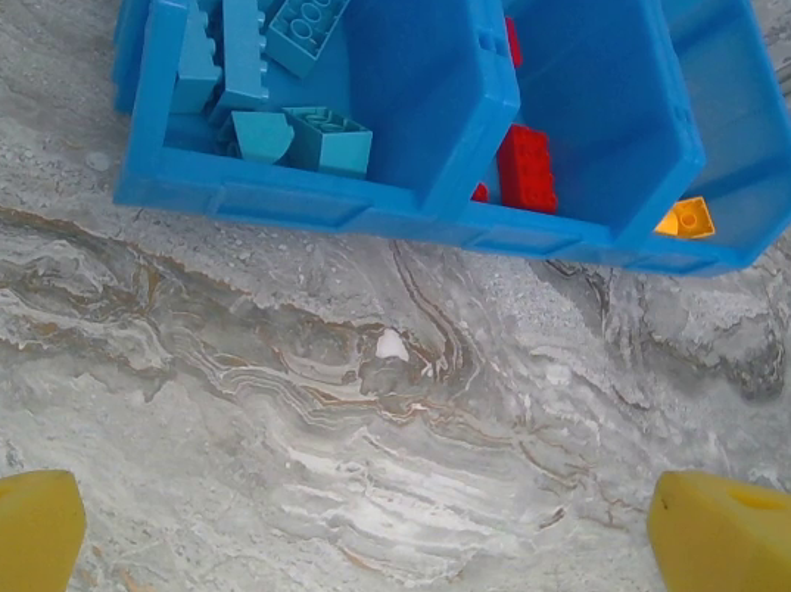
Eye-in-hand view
**Question:** What is the Euclidean distance from the gripper fingertips to the bin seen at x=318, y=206? [inches] A rough figure will do. Return JSON.
**Answer:** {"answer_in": 8}

